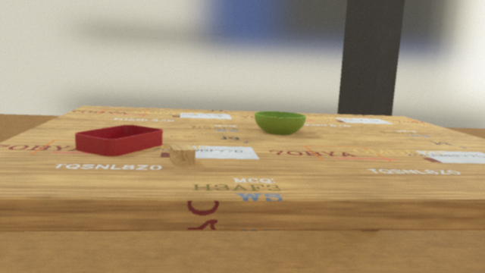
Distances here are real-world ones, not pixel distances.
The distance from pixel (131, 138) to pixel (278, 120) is 24.4 cm.
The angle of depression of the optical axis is 10°.
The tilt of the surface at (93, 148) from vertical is 0°.
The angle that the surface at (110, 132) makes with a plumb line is 0°.
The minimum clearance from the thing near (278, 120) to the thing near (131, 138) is 17.4 cm.
